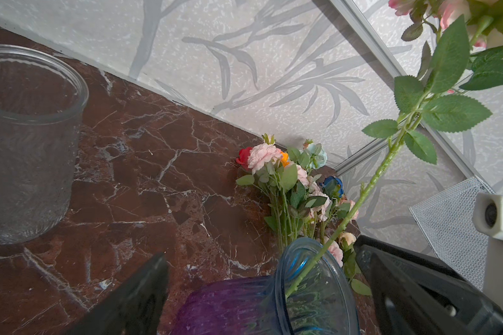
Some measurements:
If the items were numbered upward starting from the bottom of the picture, which of the vase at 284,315 or the red rose at 244,153 gets the smaller number?
a) the red rose b) the vase
Answer: b
If someone wants to set a spoon beside the red rose at 244,153 on the side opposite the gripper, which side, left or right, in the camera's view should they use?
a) left b) right
Answer: a
Treated as a south-up map, would the red rose at 244,153 lie to the north of the vase?
a) yes b) no
Answer: b
